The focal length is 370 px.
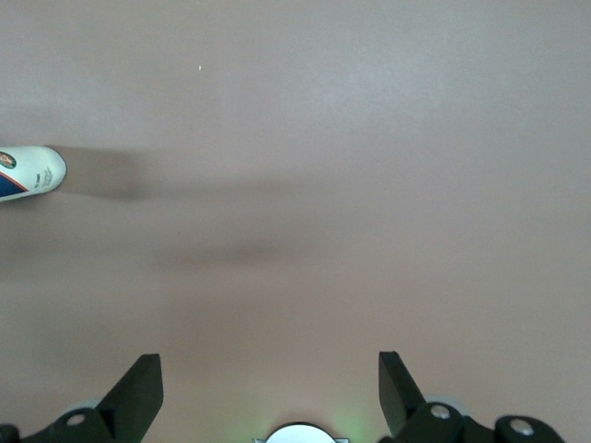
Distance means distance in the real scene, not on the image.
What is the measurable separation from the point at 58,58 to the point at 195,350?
521 millimetres

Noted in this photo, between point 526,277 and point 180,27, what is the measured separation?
67.0 cm

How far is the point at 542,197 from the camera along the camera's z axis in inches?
22.60

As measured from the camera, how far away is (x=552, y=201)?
1.887 feet

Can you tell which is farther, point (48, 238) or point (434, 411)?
point (48, 238)

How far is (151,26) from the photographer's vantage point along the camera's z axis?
21.00 inches

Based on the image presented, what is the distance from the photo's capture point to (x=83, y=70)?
0.551 metres

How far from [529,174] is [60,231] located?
2.507ft

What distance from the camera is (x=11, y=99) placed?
22.24 inches

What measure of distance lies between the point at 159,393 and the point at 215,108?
481 millimetres

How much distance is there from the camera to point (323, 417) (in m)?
0.690

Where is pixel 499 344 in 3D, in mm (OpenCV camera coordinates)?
(358, 216, 639)

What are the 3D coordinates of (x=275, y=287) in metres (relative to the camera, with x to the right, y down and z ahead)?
(-0.035, 0.112, 0.628)

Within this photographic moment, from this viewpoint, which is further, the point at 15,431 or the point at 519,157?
the point at 519,157

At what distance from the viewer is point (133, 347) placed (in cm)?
66.6

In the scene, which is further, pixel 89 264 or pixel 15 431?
pixel 89 264

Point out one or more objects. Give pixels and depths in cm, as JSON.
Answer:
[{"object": "can", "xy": [22, 173], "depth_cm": 48.7}]

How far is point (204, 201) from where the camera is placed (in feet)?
1.951
